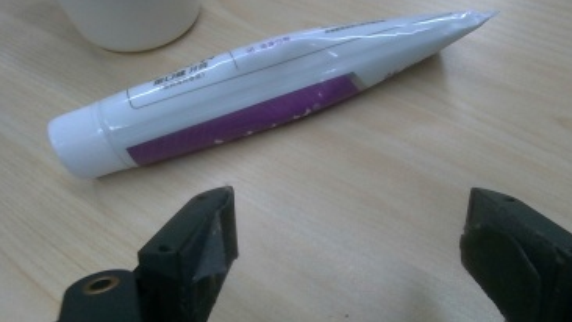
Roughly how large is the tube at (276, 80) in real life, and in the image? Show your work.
True size ≈ 19.6 cm
Edges: (55, 150), (490, 14)
Apparent size = √((490 − 55)² + (150 − 14)²) = 456 px
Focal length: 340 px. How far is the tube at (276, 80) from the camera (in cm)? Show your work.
Depth = focal length × true size ÷ apparent size = 340 × 19.6 ÷ 456 = 14.6 cm
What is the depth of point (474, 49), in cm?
19.1
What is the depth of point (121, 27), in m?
0.172
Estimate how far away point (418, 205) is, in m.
0.142
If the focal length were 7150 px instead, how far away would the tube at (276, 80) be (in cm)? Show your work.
Depth = focal length × true size ÷ apparent size = 7150 × 19.6 ÷ 456 = 307.3 cm
